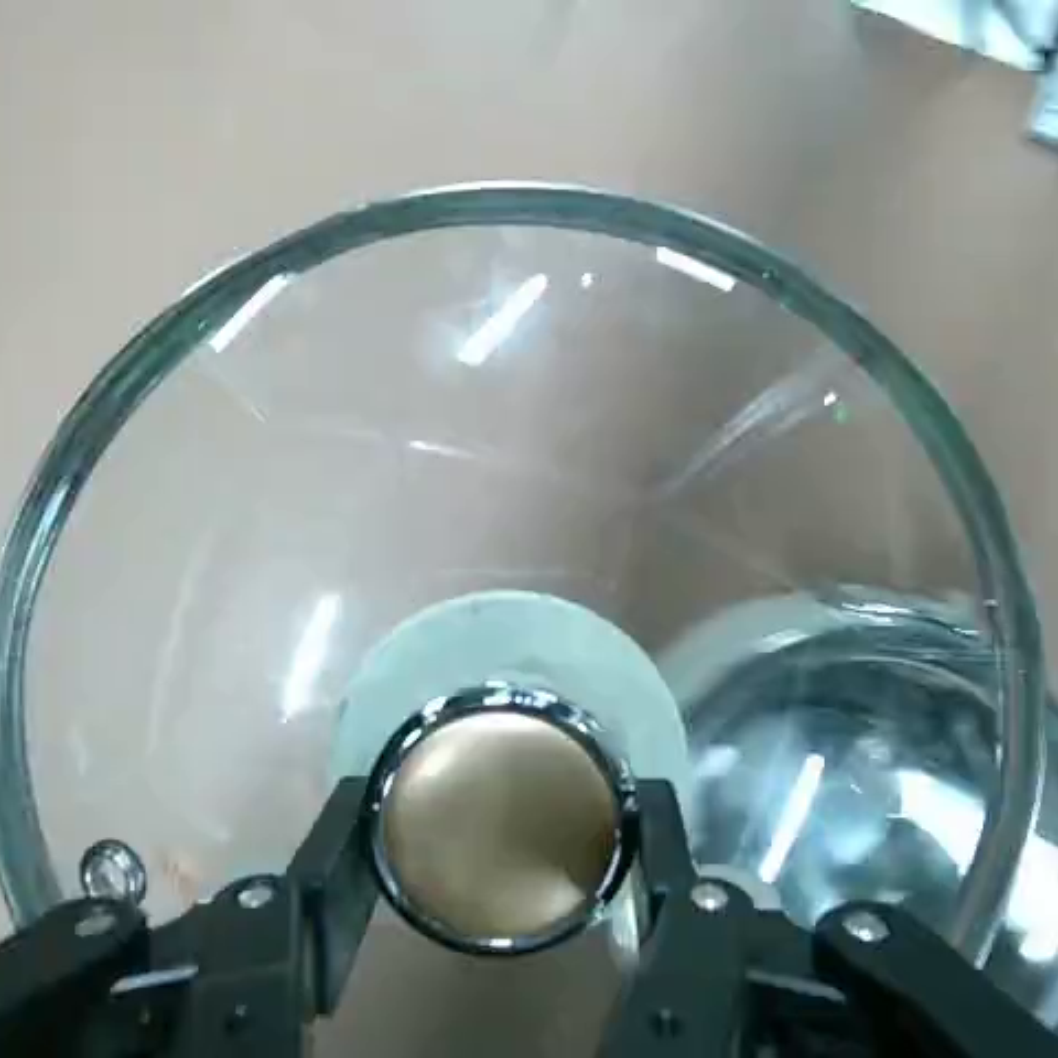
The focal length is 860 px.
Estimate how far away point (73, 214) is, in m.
0.51
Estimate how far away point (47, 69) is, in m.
0.51
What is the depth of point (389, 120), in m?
0.51
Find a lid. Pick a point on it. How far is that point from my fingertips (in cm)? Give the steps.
Where the fingertips would meet: pixel (509, 818), depth ≈ 15.6 cm
Lid: pixel (283, 435), depth ≈ 20.8 cm
Forward = object depth − fingertip depth = 20.8 − 15.6 = 5.2 cm
Right of the fingertips ≈ -5.8 cm
Down from the fingertips ≈ -7.6 cm
Distance = √(forward² + right² + down²) = √(5.2² + (-5.8)² + (-7.6)²) = 10.9 cm
